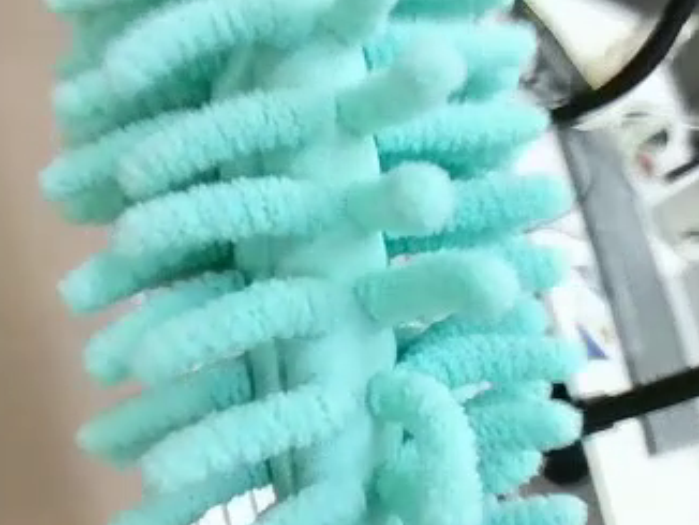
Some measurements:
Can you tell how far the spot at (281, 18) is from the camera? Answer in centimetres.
It's about 8.8 cm away.

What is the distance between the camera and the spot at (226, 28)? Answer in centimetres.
Looks like 8.8 cm.

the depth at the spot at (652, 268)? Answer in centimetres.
The depth is 94.8 cm.

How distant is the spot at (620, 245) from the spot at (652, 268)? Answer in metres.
It comes to 0.061 m.

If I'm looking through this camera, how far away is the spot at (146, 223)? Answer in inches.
Maybe 3.4 in.

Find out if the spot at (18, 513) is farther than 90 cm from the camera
no

